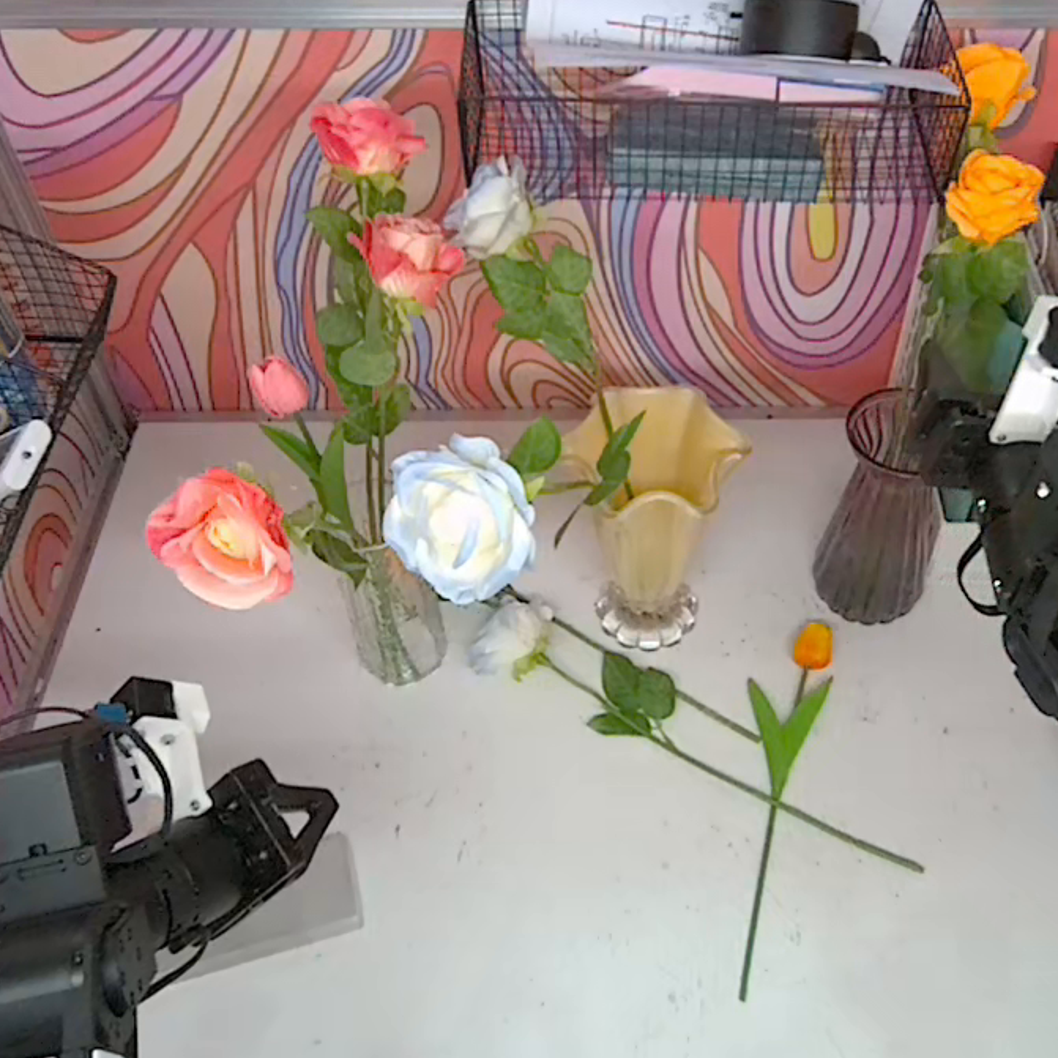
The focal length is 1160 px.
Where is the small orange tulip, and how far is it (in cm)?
(814, 644), 102.5 cm
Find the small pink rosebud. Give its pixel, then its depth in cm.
(283, 390), 82.1 cm
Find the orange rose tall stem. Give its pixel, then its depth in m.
(994, 101), 0.870 m
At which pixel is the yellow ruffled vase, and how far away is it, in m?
(650, 547), 0.944 m
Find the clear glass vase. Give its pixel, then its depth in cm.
(399, 626), 97.8 cm
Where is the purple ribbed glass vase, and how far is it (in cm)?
(879, 533), 109.3 cm
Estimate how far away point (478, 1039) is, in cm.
83.6
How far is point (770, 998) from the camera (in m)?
0.86
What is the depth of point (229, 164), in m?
1.04
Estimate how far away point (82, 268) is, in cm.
86.3
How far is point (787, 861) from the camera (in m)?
0.92
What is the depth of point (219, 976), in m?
0.87
